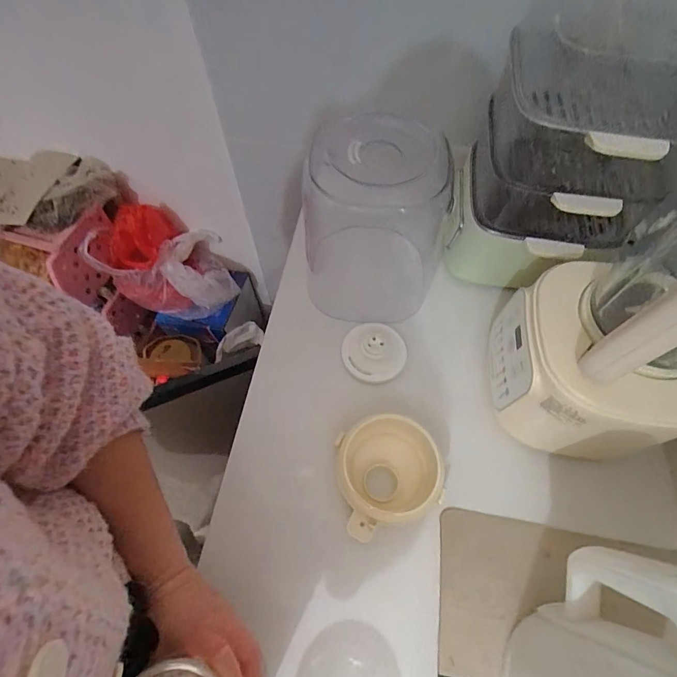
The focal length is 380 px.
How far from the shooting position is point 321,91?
69.5 cm

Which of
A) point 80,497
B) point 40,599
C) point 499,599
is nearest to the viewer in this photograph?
point 40,599

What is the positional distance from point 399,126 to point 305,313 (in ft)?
0.95

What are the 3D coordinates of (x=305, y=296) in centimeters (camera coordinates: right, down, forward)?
(-5.2, -6.6, 58.5)

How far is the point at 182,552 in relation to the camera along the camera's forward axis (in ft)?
1.23

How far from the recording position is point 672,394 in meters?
0.38

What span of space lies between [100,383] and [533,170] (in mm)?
594

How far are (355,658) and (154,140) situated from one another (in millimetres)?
1046

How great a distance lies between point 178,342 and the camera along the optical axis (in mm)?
1158

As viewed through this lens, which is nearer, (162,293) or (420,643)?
(420,643)

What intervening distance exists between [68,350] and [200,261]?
85.2 cm

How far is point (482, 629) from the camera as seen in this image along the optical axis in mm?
419

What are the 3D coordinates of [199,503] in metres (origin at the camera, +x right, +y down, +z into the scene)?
(-0.425, 0.504, 1.146)

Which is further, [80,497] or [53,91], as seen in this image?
[53,91]

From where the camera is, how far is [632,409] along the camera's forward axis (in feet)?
1.24

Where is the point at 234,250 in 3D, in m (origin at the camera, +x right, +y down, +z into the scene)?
(-0.305, -0.258, 1.098)

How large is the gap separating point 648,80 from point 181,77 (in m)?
0.70

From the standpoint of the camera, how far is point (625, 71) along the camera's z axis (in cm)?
42.8

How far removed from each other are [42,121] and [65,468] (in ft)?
3.67

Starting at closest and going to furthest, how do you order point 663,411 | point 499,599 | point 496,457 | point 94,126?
1. point 663,411
2. point 499,599
3. point 496,457
4. point 94,126

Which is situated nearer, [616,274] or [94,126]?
[616,274]

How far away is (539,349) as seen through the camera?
0.43 metres

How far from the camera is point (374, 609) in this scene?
0.43 metres
